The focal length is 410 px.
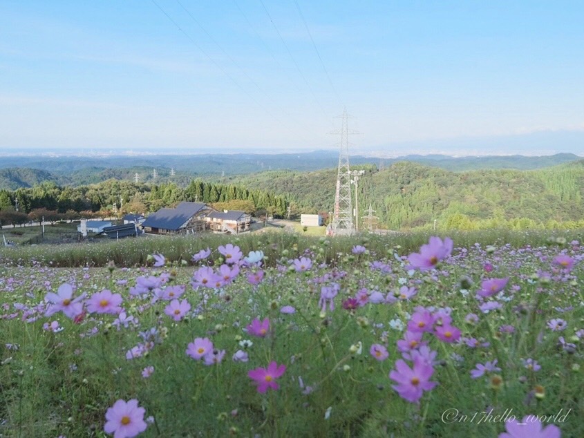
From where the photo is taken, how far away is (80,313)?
87 cm

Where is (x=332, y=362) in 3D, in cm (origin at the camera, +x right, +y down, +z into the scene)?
(11, 38, 108)

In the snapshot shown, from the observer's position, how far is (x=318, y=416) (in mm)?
922

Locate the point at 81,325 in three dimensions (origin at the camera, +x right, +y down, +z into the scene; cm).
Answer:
(-95, 48, 184)

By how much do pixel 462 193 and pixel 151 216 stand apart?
27.0m

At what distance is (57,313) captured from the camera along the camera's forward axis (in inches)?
84.4

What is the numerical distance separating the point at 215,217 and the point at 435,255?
956 inches

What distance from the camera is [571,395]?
988 millimetres

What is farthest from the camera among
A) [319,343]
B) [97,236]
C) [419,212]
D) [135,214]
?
[419,212]

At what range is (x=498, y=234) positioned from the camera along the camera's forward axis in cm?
646

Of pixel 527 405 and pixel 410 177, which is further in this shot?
pixel 410 177

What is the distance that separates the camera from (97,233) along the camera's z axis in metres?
20.9

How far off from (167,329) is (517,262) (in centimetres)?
226

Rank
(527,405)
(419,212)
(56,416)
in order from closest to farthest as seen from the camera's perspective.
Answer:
(527,405), (56,416), (419,212)

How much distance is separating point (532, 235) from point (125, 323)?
6452 millimetres

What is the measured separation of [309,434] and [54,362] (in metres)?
1.42

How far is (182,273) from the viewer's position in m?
2.76

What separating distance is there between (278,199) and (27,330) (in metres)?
36.1

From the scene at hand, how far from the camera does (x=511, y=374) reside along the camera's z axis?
2.89 ft

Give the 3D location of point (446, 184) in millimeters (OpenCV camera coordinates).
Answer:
(15421, -3423, 40594)

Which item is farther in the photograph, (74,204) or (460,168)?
(460,168)

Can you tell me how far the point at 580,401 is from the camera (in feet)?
2.85

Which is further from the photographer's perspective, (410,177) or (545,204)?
(410,177)
